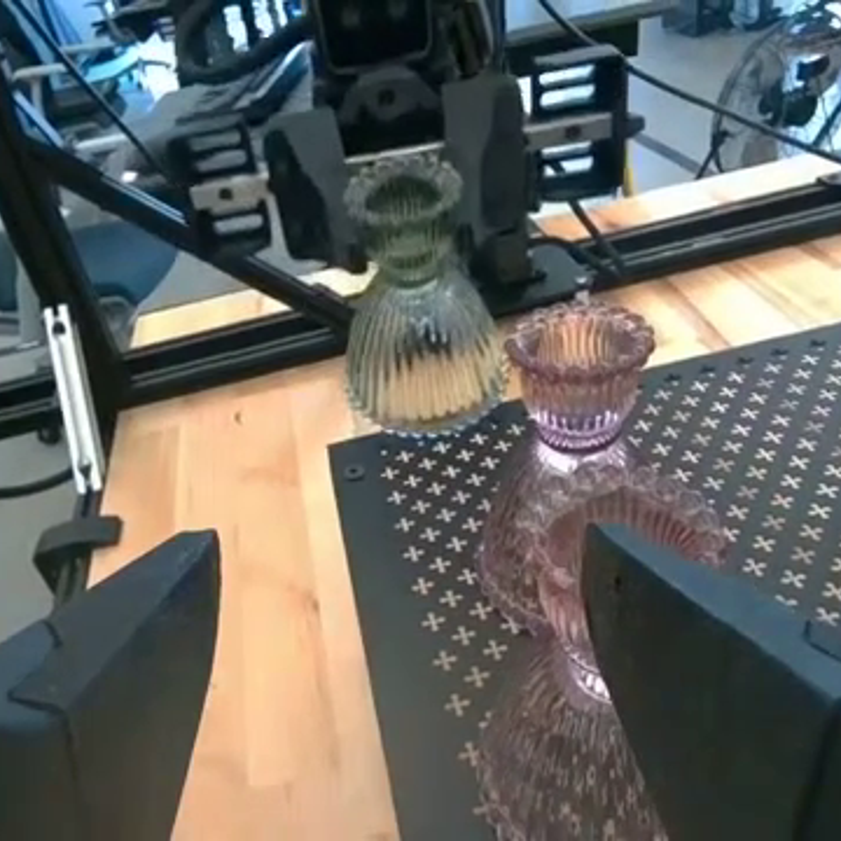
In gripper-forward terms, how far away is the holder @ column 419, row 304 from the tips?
6.5 inches or so.
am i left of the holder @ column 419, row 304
Yes
